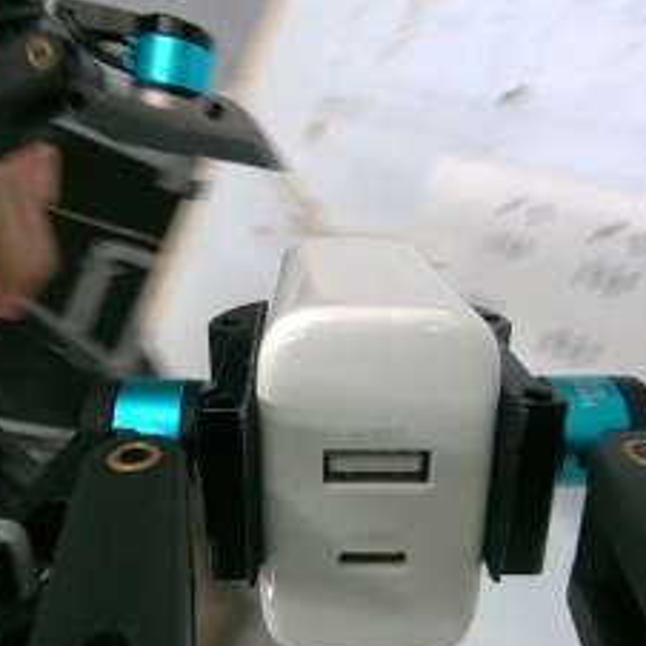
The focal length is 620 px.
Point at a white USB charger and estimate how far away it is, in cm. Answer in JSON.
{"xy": [375, 447], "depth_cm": 7.9}
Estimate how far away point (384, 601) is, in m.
0.083
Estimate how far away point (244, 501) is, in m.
0.078
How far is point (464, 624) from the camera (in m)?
0.085
